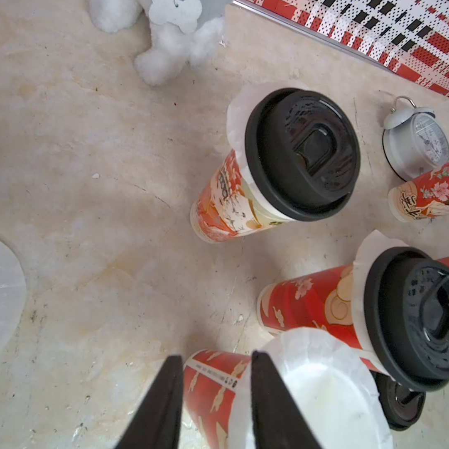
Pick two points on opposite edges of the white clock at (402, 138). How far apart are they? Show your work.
Real size ≈ 11.3 cm
Edge pixels: (383, 147), (438, 124)
Size in pixels = √((438 − 383)² + (147 − 124)²) = 60 px
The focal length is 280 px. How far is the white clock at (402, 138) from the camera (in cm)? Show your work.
Depth = focal length × real size ÷ size in pixels = 280 × 11.3 ÷ 60 = 52.7 cm
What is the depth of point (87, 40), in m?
0.34
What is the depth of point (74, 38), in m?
0.34
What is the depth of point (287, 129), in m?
0.17
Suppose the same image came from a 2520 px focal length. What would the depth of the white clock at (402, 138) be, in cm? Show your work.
Depth = focal length × real size ÷ size in pixels = 2520 × 11.3 ÷ 60 = 474.6 cm
